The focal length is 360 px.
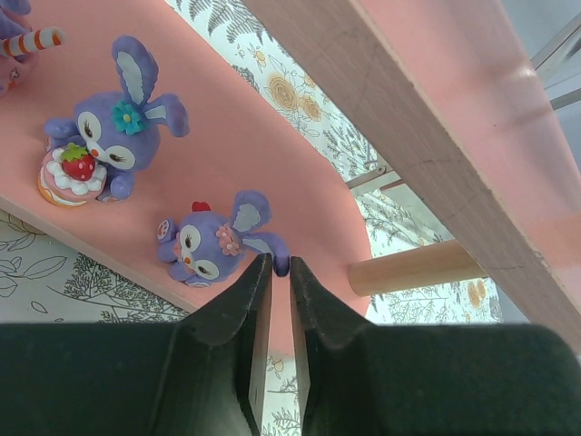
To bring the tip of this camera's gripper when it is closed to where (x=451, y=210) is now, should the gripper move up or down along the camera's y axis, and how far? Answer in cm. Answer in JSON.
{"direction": "up", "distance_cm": 2.1}

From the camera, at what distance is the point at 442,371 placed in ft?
0.102

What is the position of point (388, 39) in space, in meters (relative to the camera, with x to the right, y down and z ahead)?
(0.018, -0.031, 0.061)

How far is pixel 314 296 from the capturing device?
0.322ft

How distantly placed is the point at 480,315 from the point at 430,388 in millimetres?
609

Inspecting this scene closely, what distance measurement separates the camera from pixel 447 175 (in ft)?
0.259

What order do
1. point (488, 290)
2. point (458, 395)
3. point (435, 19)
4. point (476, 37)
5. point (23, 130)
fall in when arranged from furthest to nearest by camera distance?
point (488, 290) → point (23, 130) → point (476, 37) → point (435, 19) → point (458, 395)

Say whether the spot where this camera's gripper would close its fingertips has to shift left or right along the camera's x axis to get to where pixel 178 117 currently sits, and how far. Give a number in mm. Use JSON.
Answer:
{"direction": "left", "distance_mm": 37}

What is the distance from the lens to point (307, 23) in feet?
0.198

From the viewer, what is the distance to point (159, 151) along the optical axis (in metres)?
0.214

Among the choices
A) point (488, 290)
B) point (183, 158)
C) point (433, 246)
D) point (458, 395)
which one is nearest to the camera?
point (458, 395)

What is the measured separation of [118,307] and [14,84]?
0.403 feet

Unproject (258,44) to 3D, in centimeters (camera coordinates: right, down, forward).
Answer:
(-2.5, -17.8, 35.8)

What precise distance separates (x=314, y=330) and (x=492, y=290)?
2.147 ft

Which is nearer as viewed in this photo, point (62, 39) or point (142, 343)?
point (142, 343)

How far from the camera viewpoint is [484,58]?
11.6 centimetres

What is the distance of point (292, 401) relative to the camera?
263 millimetres

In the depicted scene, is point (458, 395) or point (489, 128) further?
point (489, 128)

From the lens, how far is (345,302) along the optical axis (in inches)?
11.45

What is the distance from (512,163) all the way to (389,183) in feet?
0.770

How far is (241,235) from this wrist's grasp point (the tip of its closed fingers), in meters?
0.023

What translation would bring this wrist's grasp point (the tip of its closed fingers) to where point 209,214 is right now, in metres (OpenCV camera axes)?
(-0.033, -0.021, 0.018)

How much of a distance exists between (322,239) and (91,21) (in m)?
0.215

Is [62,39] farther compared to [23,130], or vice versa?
[23,130]

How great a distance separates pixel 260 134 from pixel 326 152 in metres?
0.123

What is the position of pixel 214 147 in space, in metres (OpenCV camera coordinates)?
(-0.047, -0.050, 0.244)

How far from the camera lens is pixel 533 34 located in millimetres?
596
